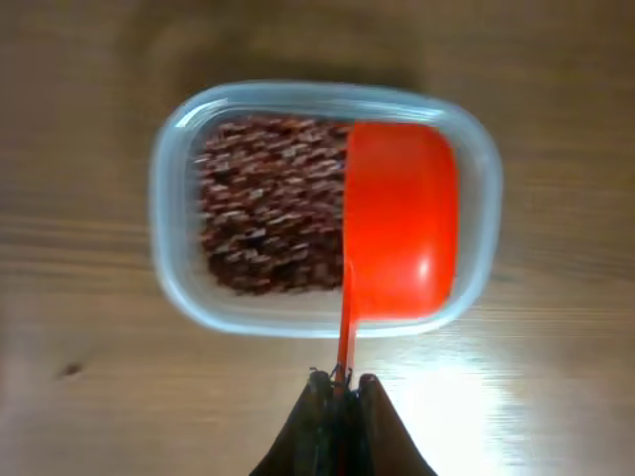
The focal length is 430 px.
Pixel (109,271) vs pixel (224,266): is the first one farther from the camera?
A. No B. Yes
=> B.
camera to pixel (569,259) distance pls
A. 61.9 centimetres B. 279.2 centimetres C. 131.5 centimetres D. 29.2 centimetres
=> D.
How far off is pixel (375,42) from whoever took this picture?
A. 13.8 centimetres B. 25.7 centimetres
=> B.
